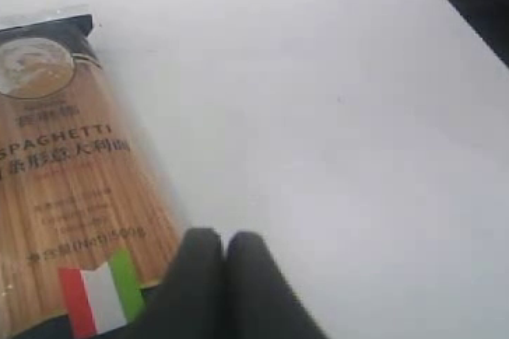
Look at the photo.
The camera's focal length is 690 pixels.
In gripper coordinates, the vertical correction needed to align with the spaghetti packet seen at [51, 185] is 84 mm down.
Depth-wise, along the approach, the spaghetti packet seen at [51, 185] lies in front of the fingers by 198 mm.
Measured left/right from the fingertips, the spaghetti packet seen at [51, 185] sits 81 mm left.
